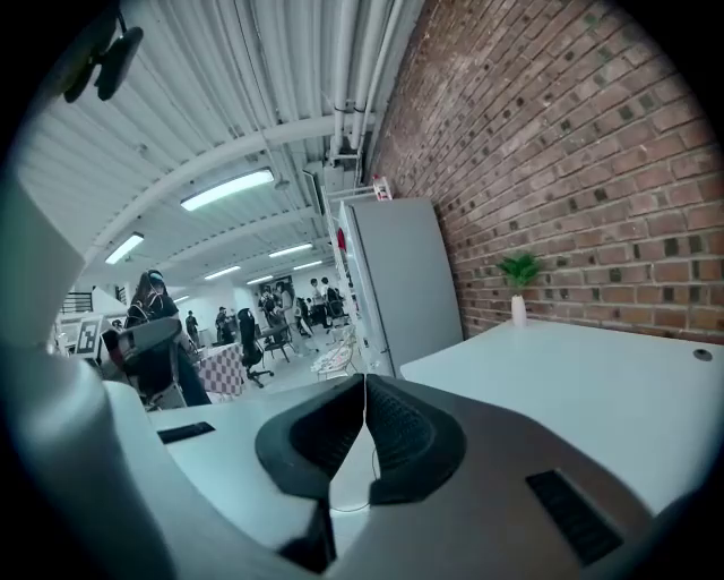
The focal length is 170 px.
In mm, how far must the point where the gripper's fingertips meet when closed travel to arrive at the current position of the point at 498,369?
488

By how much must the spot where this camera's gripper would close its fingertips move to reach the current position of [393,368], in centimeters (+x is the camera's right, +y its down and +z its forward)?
(15.4, 38.1, 76.3)

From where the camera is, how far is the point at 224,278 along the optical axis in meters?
3.534

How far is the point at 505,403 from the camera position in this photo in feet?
0.857

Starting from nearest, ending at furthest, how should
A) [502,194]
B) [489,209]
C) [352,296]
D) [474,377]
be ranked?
1. [474,377]
2. [502,194]
3. [489,209]
4. [352,296]

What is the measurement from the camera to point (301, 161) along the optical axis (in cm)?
189.0

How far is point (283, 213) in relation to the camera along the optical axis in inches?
119.76

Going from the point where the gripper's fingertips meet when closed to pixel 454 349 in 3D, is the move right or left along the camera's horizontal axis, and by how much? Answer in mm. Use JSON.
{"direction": "right", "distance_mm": 330}

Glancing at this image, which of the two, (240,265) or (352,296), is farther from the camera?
(240,265)

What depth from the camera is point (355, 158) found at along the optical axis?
1657 mm

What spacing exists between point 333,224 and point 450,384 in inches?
52.82

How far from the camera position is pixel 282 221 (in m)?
3.051

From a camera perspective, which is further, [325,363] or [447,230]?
[325,363]

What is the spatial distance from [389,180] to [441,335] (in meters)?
1.481

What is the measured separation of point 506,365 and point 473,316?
1.951 ft

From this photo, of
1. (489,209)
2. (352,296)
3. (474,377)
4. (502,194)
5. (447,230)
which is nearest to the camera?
(474,377)

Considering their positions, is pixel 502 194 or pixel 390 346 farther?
pixel 390 346

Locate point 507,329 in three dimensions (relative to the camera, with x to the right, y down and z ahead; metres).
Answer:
(0.566, 0.161, 0.557)

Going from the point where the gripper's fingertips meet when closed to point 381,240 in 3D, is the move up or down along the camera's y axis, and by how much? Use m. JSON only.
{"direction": "up", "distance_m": 0.306}

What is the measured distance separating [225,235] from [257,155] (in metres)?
2.138

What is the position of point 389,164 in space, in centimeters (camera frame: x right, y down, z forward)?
(22.4, -118.3, 140.2)

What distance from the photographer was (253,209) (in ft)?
8.442

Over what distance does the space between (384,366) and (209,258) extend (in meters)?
4.663

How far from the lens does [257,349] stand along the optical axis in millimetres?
2210

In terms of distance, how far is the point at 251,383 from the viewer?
2.091 metres

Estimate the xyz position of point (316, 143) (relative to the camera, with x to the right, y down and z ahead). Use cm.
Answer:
(-61.2, -178.5, 166.3)

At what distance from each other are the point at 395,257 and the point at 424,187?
0.613 m
